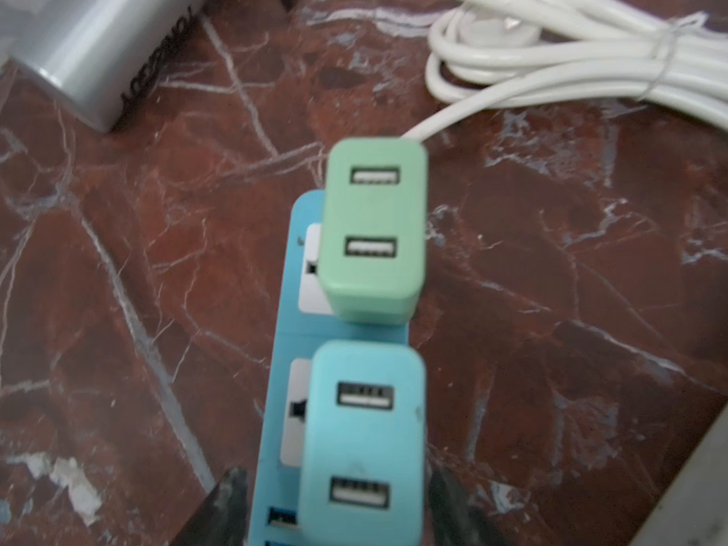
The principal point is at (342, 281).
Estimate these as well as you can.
1. Can you work out the 3D position of the green plug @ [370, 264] relative to the camera? Please use x right, y down, z forward and give the numbers in inches.
(0.3, -0.2, 3.1)
